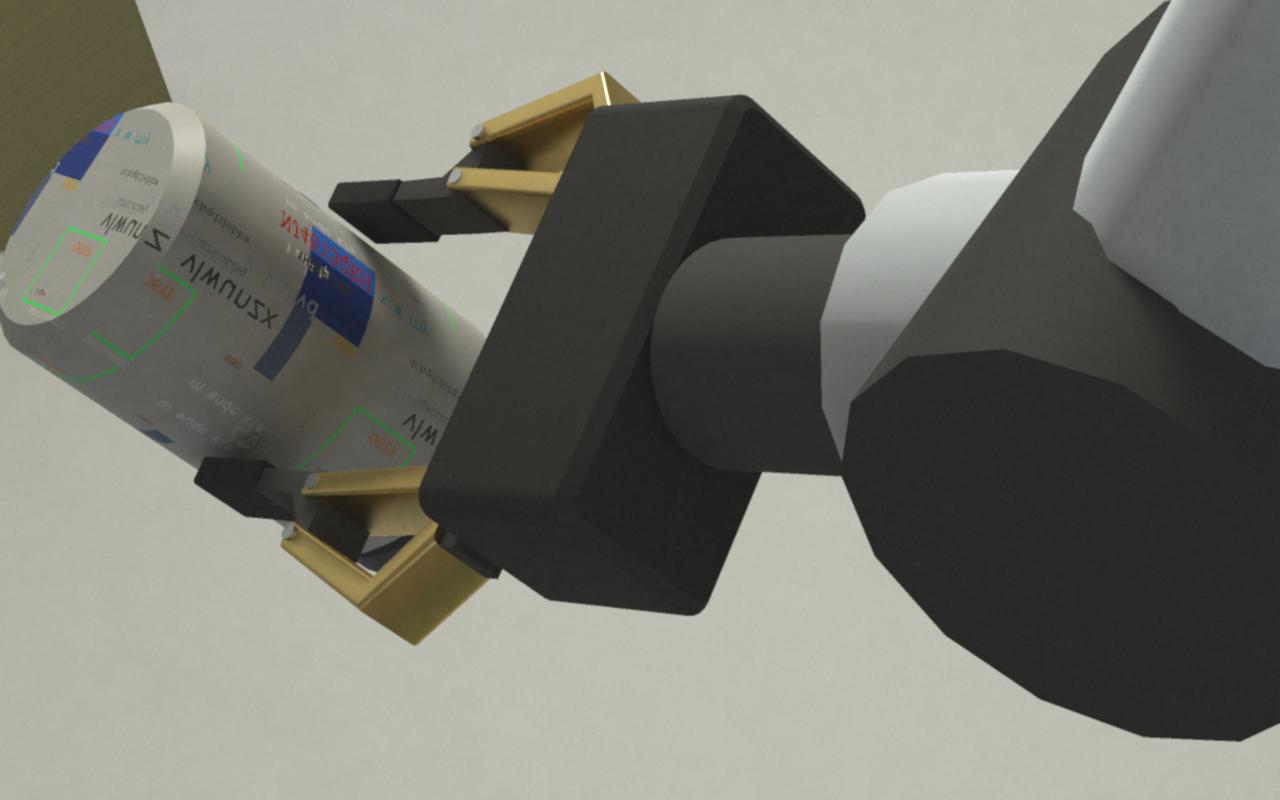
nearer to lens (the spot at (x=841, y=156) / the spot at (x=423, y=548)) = The spot at (x=423, y=548)
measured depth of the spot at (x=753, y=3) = 298.4cm
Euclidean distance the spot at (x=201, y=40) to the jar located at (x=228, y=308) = 238.0cm
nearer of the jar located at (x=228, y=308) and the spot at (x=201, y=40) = The jar located at (x=228, y=308)
